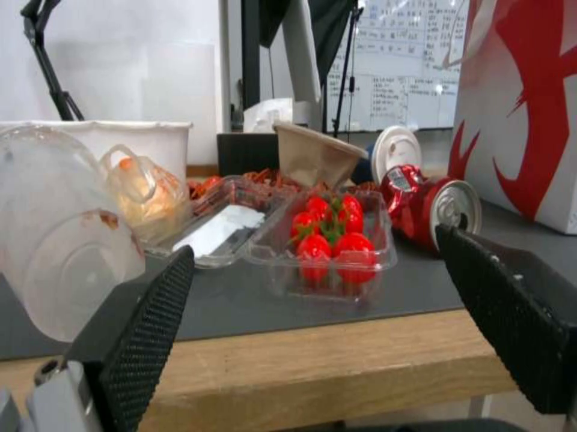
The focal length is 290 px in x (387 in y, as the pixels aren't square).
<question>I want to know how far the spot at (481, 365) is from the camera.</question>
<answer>Around 151 millimetres.</answer>
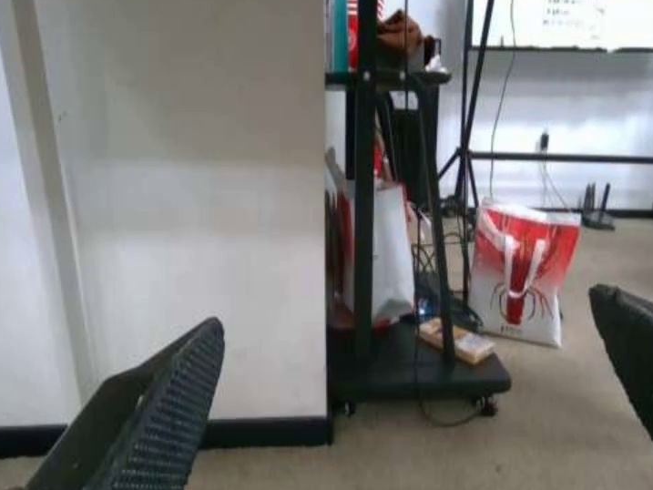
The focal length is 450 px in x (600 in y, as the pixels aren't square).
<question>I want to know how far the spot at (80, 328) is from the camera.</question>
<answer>Around 783 millimetres.</answer>
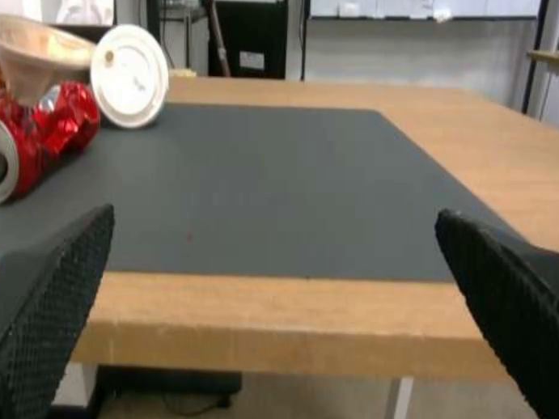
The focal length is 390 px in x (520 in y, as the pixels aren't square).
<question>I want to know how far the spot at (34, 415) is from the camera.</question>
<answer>Around 70 millimetres.</answer>
